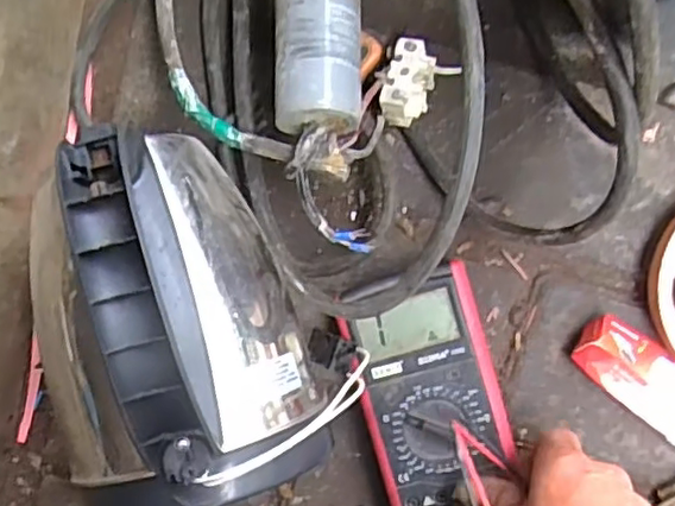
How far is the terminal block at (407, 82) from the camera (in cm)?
44.1
